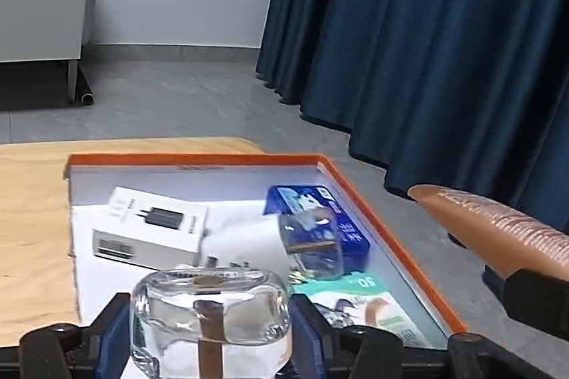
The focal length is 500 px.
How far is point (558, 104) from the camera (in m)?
0.850
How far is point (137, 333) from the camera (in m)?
0.131
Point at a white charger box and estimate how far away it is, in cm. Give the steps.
Pixel: (153, 231)
Endpoints: (96, 219), (200, 241)
Size in pixels = sqrt((200 - 96)**2 + (241 - 219)**2) = 106 px
True size ~ 7.7 cm
Distance = focal length * true size / size in pixels = 500 * 7.7 / 106 = 36.3 cm
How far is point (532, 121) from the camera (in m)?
0.931
